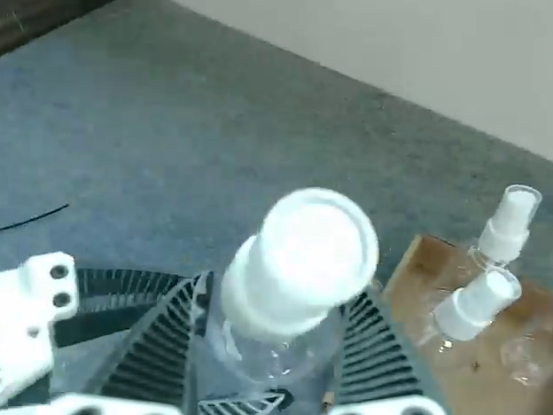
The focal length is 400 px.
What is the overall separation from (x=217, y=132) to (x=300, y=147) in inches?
3.84

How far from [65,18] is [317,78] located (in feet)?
1.436

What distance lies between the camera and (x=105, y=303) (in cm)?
14.5

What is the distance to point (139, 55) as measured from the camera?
551mm

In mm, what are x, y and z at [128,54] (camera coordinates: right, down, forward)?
(-201, -209, 553)

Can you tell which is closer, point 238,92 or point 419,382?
point 419,382

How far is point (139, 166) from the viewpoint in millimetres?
429

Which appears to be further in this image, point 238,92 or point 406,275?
point 238,92

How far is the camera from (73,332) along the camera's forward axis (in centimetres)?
13.7

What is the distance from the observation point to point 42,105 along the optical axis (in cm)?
49.5

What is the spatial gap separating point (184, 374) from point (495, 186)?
39.5 cm

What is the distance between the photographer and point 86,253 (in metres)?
0.367

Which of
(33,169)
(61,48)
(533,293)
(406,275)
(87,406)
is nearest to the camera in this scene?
(87,406)

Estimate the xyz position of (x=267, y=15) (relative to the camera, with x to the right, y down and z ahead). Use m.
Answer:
(-0.012, -0.257, 0.537)

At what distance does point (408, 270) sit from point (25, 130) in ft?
1.455

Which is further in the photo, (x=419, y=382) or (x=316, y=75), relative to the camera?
(x=316, y=75)

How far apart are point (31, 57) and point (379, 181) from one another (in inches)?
19.69

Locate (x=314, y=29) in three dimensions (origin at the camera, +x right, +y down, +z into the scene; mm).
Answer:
(48, -224, 504)

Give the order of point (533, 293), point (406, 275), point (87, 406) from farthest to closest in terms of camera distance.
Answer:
1. point (406, 275)
2. point (533, 293)
3. point (87, 406)

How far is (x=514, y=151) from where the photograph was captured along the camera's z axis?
1.389 feet

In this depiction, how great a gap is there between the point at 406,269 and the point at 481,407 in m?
0.108

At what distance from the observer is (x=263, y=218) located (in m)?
0.382

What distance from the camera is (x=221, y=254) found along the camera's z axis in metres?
0.361
